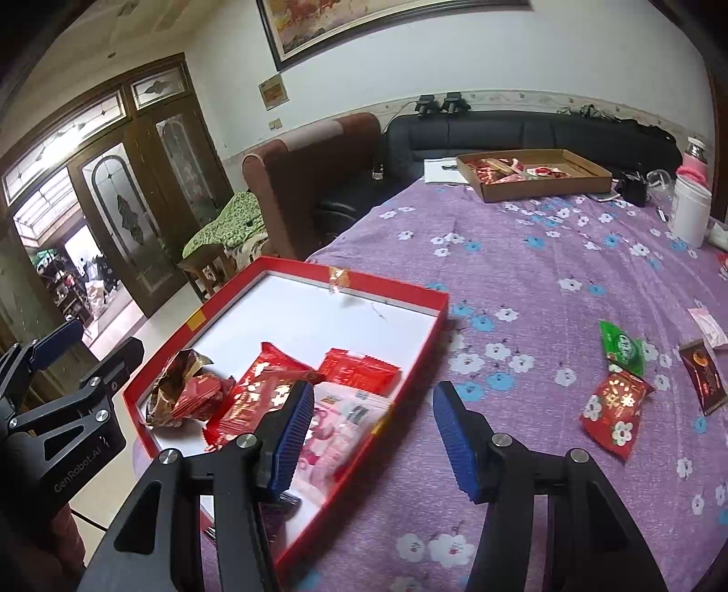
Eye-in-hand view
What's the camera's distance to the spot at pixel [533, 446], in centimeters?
14.8 cm from the camera.
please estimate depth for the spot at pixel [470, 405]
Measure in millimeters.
The depth is 186 mm.
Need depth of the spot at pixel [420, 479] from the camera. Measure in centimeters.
That's 15.4 cm.
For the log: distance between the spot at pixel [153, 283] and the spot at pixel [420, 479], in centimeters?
Looks like 322.3 cm.
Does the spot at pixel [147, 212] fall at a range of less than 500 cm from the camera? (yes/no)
Yes.
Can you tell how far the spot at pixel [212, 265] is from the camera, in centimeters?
That's 166.5 cm.
